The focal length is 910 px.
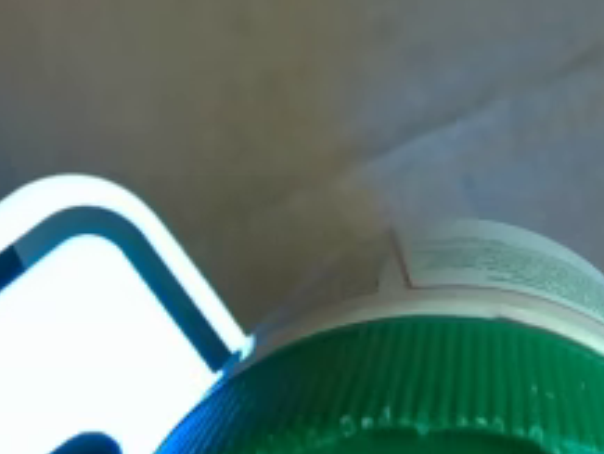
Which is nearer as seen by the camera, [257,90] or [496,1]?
[496,1]

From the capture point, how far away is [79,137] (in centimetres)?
28.1

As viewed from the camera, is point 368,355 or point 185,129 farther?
point 185,129

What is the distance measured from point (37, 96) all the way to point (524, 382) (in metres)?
0.23

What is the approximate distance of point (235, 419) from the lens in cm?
8.0

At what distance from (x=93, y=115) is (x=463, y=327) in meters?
0.21

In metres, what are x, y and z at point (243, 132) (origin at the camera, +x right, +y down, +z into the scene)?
(-0.015, -0.027, 0.256)

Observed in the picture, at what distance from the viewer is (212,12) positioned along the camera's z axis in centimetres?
24.9

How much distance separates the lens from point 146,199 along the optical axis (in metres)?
0.28

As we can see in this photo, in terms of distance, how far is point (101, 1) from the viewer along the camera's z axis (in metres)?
0.26

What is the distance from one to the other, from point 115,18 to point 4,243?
3.83 inches

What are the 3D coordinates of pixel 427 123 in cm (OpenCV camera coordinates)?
(3.3, -2.7, 23.0)

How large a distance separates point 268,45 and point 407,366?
6.90 inches

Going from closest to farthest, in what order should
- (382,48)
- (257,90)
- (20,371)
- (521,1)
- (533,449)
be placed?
(533,449), (20,371), (521,1), (382,48), (257,90)

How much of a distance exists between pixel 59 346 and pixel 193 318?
0.03 metres

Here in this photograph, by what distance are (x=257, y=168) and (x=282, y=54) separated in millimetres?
33

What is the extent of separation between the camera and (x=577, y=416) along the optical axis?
0.07m

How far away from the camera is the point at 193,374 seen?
207 mm

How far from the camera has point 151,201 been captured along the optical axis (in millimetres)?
275

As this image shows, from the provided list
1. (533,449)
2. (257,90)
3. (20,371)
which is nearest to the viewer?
(533,449)

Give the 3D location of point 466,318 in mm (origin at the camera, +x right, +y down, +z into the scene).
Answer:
(17, 9, 91)

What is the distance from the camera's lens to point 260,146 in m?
0.26

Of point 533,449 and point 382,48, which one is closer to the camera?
point 533,449
